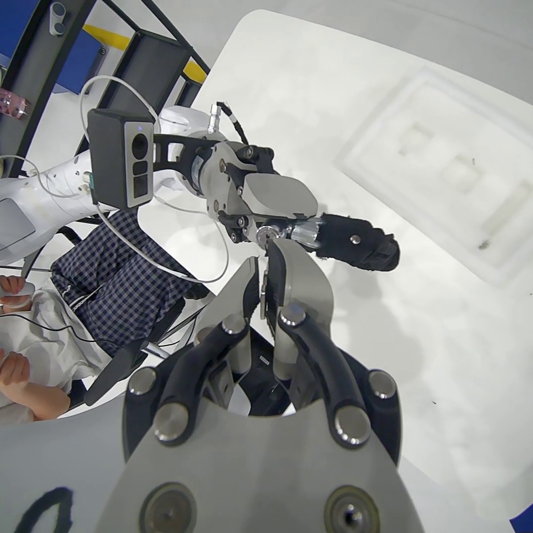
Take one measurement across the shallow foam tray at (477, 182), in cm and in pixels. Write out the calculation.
Actual span ~ 22.3 cm
Opposite edges: (419, 229), (507, 116)
Apparent span = sqrt((507 - 419)**2 + (229 - 116)**2) = 143 px
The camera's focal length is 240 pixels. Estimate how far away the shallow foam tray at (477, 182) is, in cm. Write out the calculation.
Depth = focal length * actual span / apparent span = 240 * 22.3 / 143 = 37.4 cm
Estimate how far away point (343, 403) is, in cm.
6.1
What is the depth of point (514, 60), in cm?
79.3
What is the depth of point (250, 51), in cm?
52.2
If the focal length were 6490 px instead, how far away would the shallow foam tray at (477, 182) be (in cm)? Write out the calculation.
Depth = focal length * actual span / apparent span = 6490 * 22.3 / 143 = 1012.1 cm
